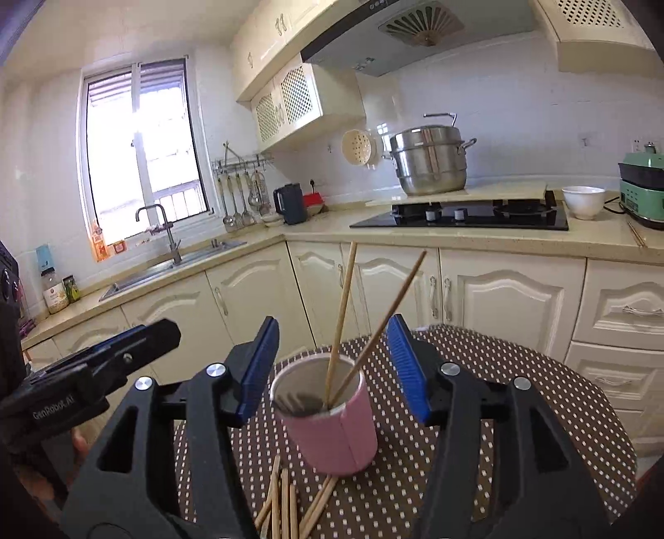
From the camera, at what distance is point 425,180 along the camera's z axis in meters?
0.830

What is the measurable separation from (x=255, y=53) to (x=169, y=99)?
0.754 meters

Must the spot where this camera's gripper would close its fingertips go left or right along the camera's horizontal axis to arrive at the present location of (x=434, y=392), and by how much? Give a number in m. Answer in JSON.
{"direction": "right", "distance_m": 0.034}

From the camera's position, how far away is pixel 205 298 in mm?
1039

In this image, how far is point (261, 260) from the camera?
4.013 feet

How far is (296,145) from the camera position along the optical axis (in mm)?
1700

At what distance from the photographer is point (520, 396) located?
2.37 inches

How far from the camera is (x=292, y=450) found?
0.225m

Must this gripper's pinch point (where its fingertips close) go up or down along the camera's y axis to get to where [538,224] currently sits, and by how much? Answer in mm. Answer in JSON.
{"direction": "up", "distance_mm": 123}

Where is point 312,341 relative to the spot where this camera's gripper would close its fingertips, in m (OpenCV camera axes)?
(-0.128, 0.450, 1.320)

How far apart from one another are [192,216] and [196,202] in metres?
0.138

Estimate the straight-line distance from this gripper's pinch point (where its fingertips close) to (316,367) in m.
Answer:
0.113

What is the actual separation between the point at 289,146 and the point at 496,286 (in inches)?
63.55

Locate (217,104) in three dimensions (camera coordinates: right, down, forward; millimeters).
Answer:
(-877, -1154, 1538)

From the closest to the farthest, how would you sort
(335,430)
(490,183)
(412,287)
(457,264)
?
(335,430) → (457,264) → (412,287) → (490,183)

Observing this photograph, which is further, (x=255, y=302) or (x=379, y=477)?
(x=255, y=302)

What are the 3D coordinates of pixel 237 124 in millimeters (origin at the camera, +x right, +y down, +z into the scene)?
(-728, -1006, 1653)

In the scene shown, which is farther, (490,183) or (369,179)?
(369,179)

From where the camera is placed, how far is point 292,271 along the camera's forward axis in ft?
4.403

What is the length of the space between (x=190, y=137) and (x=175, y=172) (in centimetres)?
28.9

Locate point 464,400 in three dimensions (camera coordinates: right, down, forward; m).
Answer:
(0.041, 0.045, 0.065)

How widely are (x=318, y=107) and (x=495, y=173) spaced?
0.919 metres

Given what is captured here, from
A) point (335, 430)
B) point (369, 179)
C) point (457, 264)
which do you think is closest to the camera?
point (335, 430)

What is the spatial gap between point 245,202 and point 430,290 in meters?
1.467

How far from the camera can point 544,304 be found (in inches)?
17.79

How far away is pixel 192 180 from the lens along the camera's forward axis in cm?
156.7

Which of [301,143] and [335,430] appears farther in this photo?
[301,143]
